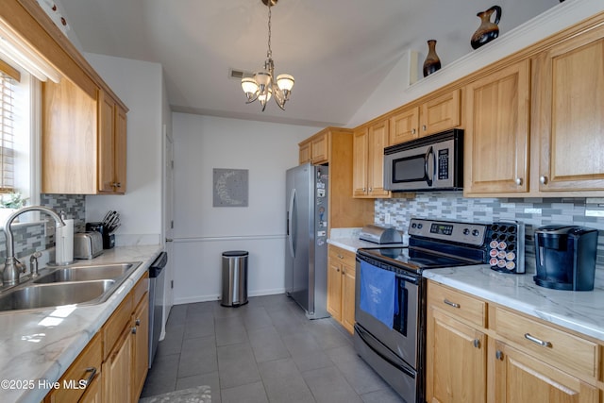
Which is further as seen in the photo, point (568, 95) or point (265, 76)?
point (265, 76)

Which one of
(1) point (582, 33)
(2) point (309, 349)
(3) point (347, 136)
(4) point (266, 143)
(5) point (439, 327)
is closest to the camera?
(1) point (582, 33)

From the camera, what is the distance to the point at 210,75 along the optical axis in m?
3.06

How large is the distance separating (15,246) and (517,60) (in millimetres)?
3103

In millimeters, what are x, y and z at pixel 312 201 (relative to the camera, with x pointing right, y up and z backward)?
(126, 0, -3238)

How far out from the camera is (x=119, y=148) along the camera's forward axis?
7.89 feet

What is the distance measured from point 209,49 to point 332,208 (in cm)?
206

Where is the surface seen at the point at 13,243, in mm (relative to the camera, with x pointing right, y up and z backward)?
(-1486, -214, -1440)

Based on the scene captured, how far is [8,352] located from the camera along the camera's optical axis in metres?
0.82

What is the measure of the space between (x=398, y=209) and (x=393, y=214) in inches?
4.2

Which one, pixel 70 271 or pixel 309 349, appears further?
pixel 309 349

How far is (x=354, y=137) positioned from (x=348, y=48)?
922mm

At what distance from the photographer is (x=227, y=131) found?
395 cm

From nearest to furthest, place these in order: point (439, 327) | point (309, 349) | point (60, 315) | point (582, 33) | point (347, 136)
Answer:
point (60, 315), point (582, 33), point (439, 327), point (309, 349), point (347, 136)

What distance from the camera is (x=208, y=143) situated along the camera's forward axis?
3855mm

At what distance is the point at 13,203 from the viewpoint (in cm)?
164

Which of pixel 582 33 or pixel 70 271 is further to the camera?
pixel 70 271

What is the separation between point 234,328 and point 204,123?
8.71 feet

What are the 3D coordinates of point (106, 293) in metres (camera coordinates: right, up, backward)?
(-0.92, -0.43, -1.32)

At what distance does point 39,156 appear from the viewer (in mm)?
1896

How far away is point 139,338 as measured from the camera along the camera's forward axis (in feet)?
5.92

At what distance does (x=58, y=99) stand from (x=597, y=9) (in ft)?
11.3

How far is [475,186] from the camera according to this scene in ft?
6.20
